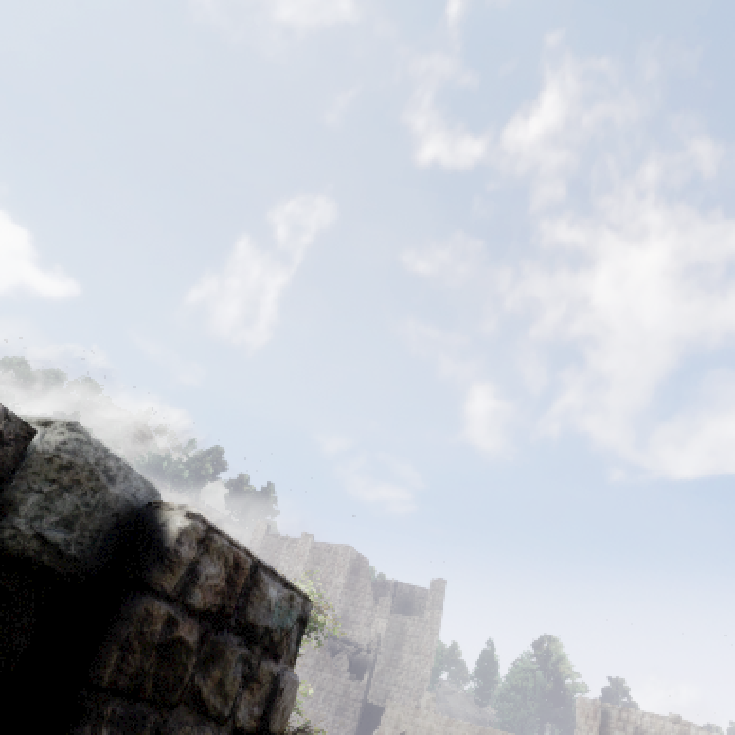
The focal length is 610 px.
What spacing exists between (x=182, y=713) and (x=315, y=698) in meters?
51.5

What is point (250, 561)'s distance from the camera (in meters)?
2.90

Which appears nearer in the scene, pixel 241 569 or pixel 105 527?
pixel 105 527

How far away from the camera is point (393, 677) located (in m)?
57.1

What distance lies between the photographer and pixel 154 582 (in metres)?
2.38

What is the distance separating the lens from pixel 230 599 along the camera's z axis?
9.08 ft

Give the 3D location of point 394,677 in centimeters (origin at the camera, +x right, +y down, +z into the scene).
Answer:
(271, 2833, 5713)

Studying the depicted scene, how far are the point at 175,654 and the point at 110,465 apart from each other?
0.78m

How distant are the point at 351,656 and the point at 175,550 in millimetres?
57542

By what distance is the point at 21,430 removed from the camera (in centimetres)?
218

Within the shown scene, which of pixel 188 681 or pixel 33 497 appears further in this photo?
pixel 188 681

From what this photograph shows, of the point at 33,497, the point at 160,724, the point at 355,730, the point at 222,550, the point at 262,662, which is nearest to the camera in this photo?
the point at 33,497

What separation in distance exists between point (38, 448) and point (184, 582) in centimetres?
77

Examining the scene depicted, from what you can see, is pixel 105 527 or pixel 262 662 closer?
pixel 105 527

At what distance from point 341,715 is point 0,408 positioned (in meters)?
52.2

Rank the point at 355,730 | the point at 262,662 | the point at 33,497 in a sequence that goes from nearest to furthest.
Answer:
the point at 33,497 → the point at 262,662 → the point at 355,730

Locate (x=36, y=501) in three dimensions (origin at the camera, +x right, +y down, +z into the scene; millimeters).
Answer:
(-1127, 455, 2159)

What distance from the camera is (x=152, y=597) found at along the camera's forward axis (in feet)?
7.74

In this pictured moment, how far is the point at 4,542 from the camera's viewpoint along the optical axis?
207cm

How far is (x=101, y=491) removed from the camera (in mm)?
2403

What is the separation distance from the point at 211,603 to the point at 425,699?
1698 inches

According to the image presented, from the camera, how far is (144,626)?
2314 mm

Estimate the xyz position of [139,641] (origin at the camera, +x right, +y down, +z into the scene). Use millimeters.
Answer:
(-818, 988, 2289)
